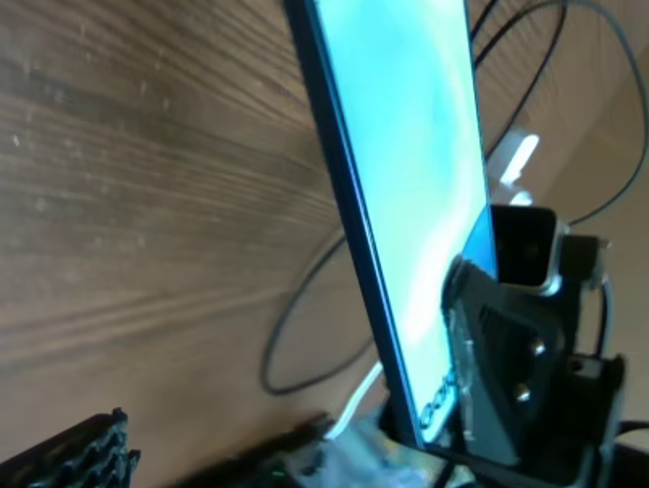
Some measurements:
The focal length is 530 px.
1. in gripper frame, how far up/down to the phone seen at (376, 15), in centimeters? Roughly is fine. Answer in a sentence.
Move 7 centimeters up.
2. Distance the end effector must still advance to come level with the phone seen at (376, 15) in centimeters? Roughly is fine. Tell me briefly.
6 centimeters in the pointing direction.
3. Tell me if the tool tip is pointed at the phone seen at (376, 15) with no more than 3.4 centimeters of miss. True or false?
False.
